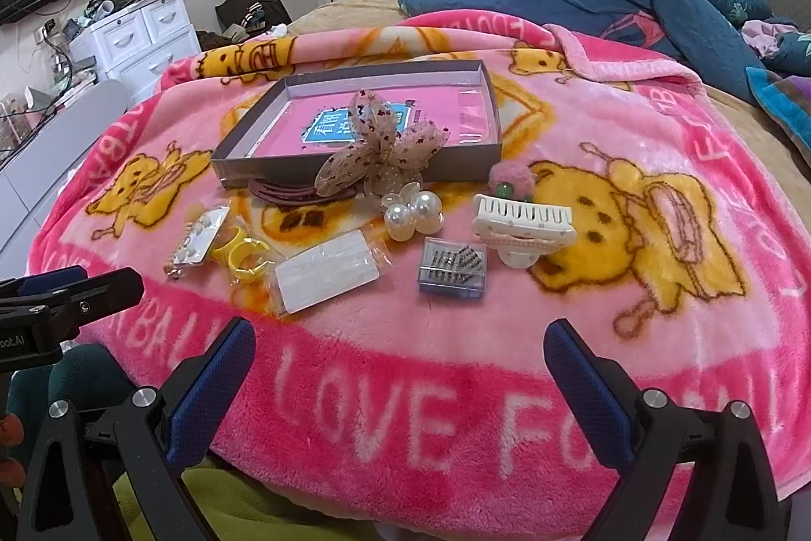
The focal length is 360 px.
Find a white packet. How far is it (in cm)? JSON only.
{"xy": [325, 272], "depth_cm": 24.2}
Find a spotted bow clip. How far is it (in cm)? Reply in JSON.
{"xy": [380, 150], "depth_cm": 28.7}
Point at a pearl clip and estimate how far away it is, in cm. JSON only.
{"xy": [412, 214], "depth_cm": 26.2}
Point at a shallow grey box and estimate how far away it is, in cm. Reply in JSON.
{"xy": [493, 98], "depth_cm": 36.5}
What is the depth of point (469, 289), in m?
0.221
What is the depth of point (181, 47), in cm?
128.5
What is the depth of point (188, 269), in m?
0.278
